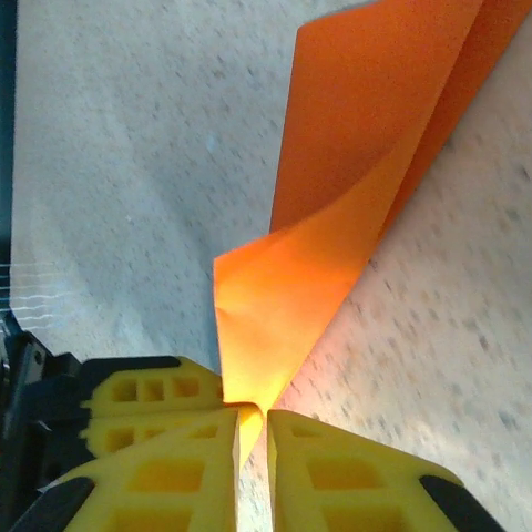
To aim at the orange paper near <389, 72>, must I shift up or down in what my camera sees?
up
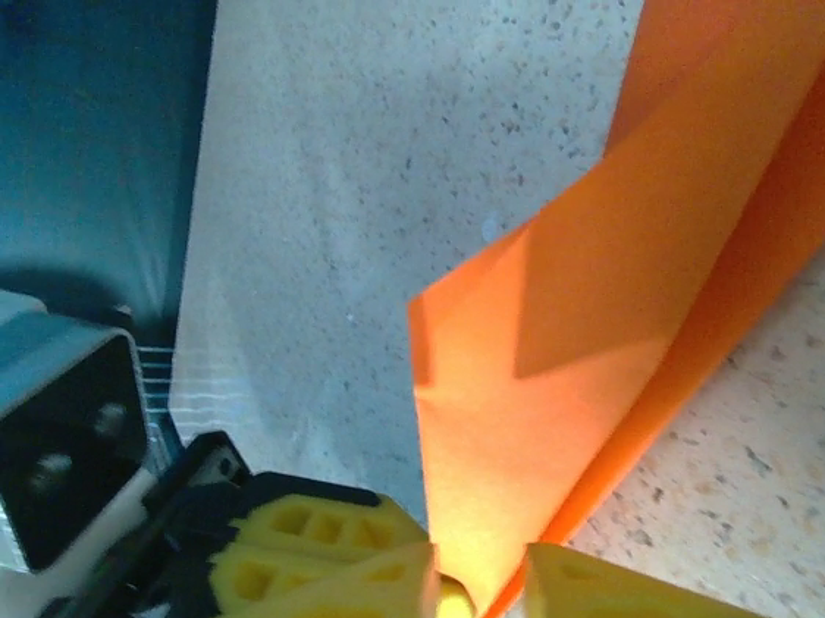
To aim at the orange paper near <562, 345>, must I shift up or down in what my camera sees?
up
